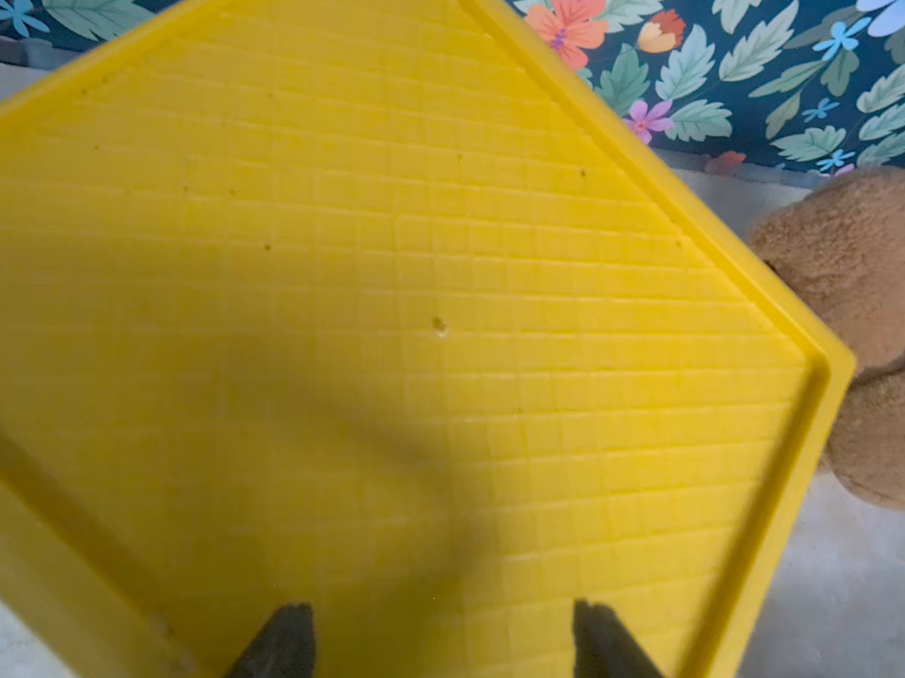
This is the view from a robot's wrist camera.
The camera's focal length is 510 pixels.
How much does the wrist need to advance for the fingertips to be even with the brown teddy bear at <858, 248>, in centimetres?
27 cm
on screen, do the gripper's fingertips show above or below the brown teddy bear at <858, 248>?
below
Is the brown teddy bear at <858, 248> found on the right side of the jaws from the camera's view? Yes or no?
yes
